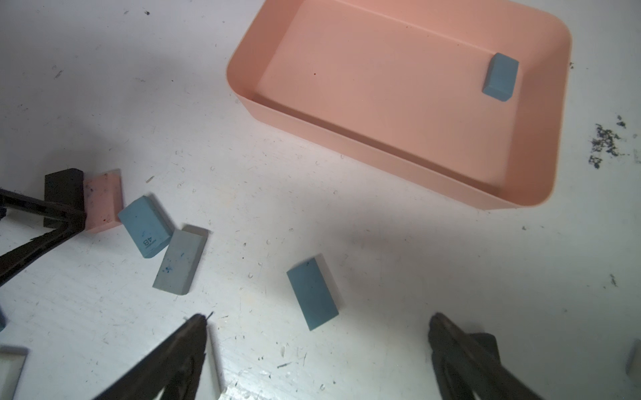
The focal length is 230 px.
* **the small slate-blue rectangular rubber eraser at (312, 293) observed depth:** 17.4 cm.
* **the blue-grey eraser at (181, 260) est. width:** 2.7 cm.
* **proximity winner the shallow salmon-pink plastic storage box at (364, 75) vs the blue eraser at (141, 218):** The blue eraser.
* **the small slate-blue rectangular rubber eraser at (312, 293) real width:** 2.5 cm.
